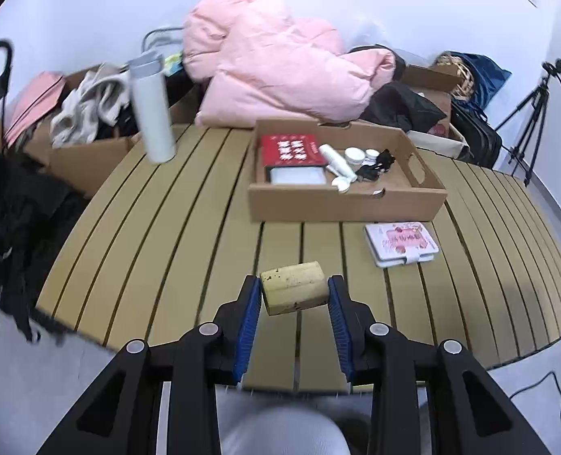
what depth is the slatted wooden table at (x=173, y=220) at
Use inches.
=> 14.4in
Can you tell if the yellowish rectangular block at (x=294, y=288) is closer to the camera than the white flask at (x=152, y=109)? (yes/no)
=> yes
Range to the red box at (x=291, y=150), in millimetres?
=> 439mm
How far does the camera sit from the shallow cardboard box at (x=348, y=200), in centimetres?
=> 33.8cm
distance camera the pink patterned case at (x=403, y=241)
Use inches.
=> 13.0in
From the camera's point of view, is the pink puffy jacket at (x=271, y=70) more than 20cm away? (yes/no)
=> yes
